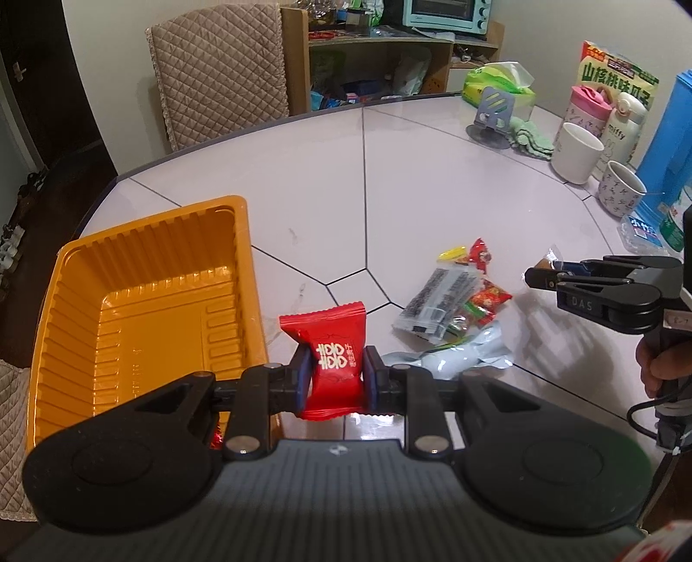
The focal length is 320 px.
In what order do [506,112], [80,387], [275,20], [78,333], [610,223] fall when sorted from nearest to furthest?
[80,387] → [78,333] → [610,223] → [506,112] → [275,20]

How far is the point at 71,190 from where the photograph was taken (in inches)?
66.02

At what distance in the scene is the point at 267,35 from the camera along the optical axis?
2.670 ft

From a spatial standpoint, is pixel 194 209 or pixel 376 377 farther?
pixel 194 209

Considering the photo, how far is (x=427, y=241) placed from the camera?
342mm

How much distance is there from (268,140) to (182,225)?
10.29 inches

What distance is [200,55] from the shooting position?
77.3cm

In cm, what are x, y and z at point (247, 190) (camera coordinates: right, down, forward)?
(-11.6, -10.7, 39.5)

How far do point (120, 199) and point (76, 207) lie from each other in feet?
5.949

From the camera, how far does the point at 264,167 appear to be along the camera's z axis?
1.406ft

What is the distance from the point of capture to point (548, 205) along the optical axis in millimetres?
394

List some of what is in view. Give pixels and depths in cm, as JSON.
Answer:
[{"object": "orange tray", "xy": [143, 302], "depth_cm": 28.8}, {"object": "red candy packet", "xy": [331, 361], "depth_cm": 14.1}]

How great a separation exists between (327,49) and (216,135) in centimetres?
62.4

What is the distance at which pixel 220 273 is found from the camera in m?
0.310

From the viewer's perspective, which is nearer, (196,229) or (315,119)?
(196,229)

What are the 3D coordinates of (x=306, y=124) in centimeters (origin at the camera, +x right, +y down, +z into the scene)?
(-5.3, -25.5, 50.7)

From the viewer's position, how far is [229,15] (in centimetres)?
72.1

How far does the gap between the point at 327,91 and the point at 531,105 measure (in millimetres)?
883
